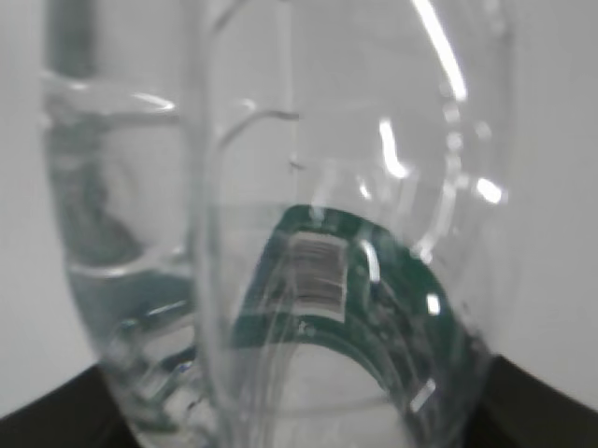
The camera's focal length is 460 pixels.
### Estimate the real-world distance between the surface at 4,207 and the surface at 585,307.
Around 34.3 cm

### Camera-wise, the surface at 566,359 or the surface at 49,18, which is closer?
The surface at 566,359

### In this picture, how far from the camera is the surface at 4,207?
Around 27.3 cm

### Quick one: depth of the surface at 542,125?
Around 28.3 cm

### How far away does the surface at 585,307 sit from the point where this was shot?
Around 26.5 cm

### Find the depth of the surface at 565,61.
Around 27.2 cm

